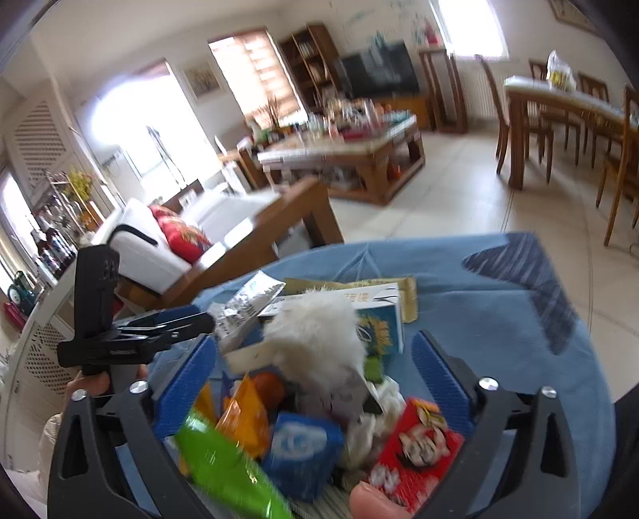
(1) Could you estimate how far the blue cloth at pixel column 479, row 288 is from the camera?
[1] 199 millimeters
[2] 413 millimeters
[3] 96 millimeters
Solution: 1
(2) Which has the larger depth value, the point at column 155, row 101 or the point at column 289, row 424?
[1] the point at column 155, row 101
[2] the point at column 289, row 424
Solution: 1
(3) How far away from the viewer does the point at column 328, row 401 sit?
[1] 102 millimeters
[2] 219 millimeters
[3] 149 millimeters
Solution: 3
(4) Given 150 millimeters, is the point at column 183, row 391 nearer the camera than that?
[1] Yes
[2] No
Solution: 1
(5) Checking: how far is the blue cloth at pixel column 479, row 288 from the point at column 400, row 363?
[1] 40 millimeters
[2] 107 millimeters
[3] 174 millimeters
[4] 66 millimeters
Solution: 2
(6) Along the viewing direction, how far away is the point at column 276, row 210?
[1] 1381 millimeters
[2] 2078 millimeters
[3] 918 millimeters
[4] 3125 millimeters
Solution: 3
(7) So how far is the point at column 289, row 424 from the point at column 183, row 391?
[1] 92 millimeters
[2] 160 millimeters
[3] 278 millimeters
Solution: 1
